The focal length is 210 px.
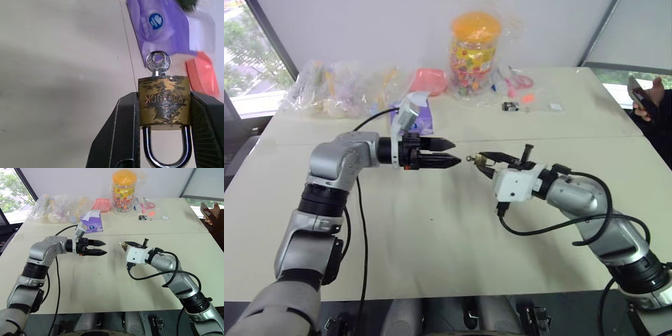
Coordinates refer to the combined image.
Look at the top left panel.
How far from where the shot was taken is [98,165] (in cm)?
6.0

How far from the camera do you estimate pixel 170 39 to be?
33.5 centimetres

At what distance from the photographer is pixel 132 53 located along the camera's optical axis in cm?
35.3

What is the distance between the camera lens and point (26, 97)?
17.3 centimetres

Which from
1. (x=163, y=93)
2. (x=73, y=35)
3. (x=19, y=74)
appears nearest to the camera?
(x=163, y=93)

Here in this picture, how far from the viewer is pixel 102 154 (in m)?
0.06

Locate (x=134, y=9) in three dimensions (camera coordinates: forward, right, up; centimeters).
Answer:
(35.0, 3.7, 12.3)

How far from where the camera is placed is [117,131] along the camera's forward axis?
69 millimetres

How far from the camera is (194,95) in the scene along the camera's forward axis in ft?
0.29

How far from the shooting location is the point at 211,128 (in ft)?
0.22

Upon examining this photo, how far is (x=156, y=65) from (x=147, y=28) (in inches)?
10.03

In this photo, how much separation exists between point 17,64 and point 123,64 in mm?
168

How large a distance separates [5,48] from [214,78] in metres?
0.47

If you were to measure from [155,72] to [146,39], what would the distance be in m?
0.25

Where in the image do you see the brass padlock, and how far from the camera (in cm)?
(165, 101), 8.7 cm

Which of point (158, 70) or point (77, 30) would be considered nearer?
point (158, 70)

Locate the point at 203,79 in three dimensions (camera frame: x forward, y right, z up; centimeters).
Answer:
(50.0, 21.8, 1.0)

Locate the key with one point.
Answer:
[157, 61]
